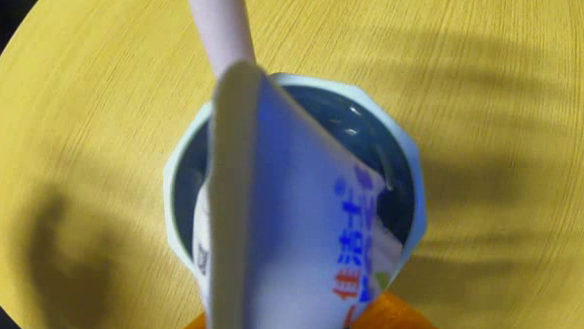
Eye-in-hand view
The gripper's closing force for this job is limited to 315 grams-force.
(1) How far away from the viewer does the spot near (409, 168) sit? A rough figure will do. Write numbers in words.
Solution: nine centimetres
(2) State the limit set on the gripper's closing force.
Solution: The closing force is limited to 315 grams-force.
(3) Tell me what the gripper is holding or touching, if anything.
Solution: The orange gripper tips appear to be holding a white package with blue and red printed characters.
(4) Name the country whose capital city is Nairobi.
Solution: Nairobi is the capital of Kenya.
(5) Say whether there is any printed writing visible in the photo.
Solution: Yes, there is.
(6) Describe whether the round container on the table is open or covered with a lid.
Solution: The container is open at the top, with no lid on it.
